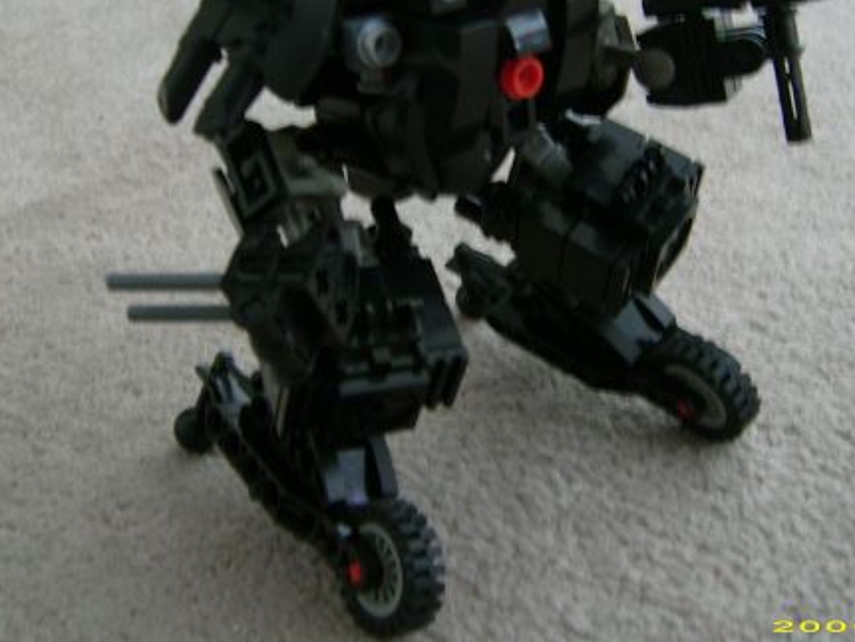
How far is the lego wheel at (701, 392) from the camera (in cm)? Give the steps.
Edge pixels: (653, 346), (749, 425)
Real size: about 3.3 cm
Size in the image = sqrt((749 - 653)^2 + (425 - 346)^2) = 124 px
Focal length: about 1280 px
Depth = focal length * real size / size in the image = 1280 * 3.3 / 124 = 34.1 cm
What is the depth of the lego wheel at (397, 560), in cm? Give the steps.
Edge pixels: (391, 498), (391, 639)
Real size: about 3.3 cm
Size in the image = 639 - 498 = 141 px
Depth = focal length * real size / size in the image = 1280 * 3.3 / 141 = 30.0 cm
